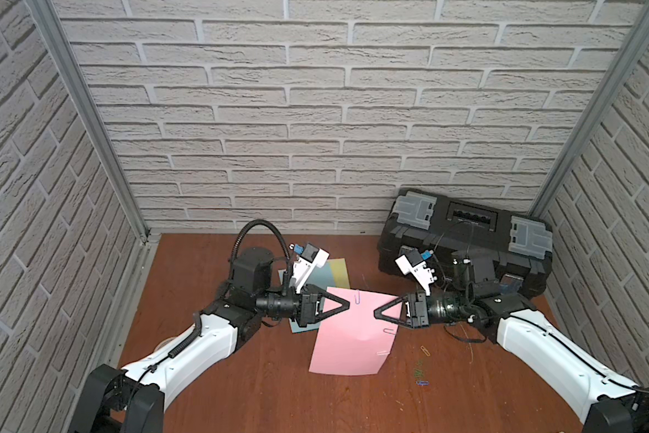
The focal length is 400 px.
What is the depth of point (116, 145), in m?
1.039
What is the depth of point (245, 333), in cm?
64.3
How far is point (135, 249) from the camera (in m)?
1.245
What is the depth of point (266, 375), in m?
0.938
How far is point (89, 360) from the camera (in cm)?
99.5
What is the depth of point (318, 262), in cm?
71.7
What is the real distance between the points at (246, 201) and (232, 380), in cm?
52.1
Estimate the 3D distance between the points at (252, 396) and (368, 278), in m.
0.454
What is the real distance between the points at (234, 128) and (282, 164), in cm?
15.8
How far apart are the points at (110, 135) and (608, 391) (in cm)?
112.5
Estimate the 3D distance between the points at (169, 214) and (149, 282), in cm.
23.4
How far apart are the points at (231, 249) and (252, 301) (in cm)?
9.3
